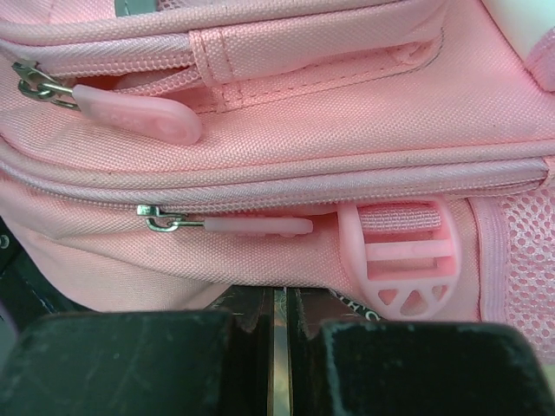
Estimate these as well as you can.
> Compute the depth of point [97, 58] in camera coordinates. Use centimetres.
10.1 cm
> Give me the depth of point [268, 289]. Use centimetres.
9.5 cm
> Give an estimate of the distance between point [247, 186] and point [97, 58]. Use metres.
0.059 m
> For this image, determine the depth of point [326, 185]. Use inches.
4.2 in
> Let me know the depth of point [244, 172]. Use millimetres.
106 mm
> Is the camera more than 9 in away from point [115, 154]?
no
